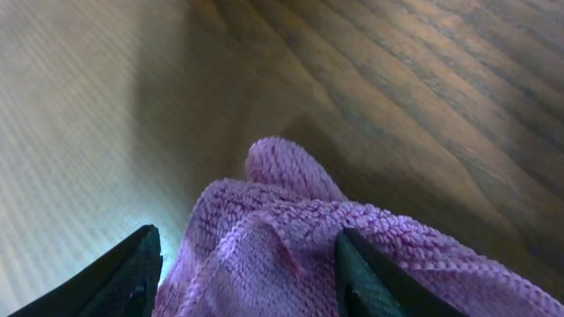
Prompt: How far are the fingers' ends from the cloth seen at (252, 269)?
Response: 1.2 centimeters

